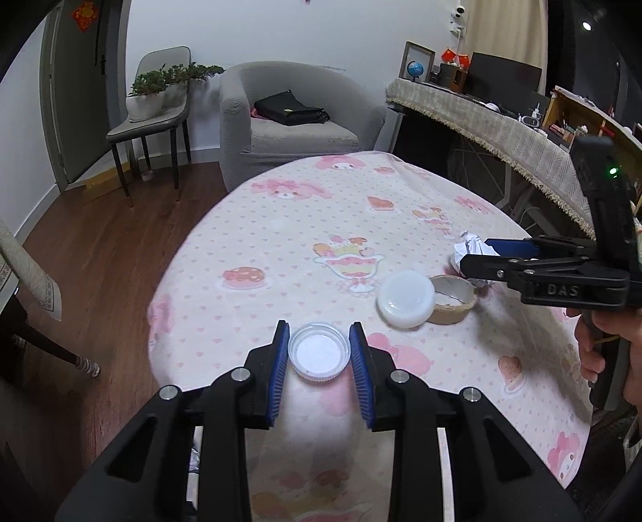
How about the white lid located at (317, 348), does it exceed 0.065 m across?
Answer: nope
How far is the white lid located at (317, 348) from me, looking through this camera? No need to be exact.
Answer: 0.12 m
